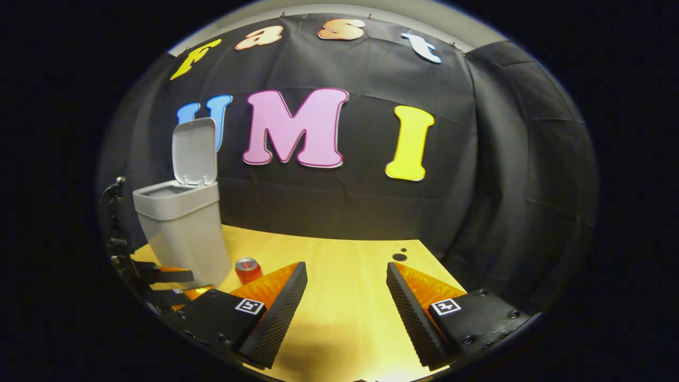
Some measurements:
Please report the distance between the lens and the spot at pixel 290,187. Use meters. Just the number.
0.595

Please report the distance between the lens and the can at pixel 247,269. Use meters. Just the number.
0.288

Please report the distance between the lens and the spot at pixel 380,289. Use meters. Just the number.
0.394

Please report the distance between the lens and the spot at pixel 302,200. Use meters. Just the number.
0.616

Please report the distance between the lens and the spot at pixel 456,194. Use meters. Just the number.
0.693

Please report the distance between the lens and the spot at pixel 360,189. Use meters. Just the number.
0.625

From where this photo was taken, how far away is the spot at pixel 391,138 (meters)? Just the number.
0.579

